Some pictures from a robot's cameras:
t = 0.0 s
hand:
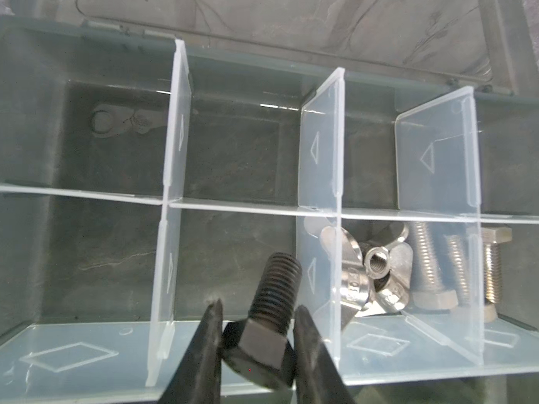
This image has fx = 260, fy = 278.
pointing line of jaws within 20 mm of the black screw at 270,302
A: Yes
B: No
A: Yes
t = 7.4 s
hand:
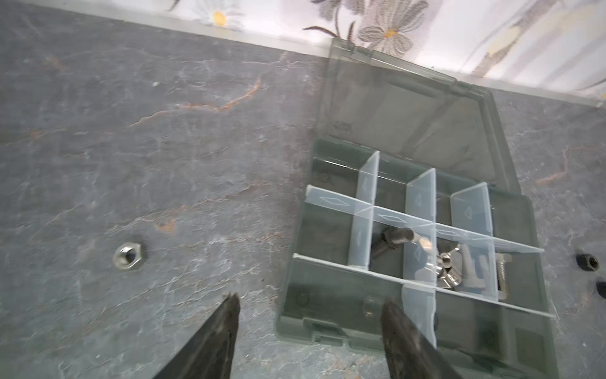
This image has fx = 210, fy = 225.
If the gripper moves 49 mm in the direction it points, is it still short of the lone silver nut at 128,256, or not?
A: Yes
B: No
A: Yes
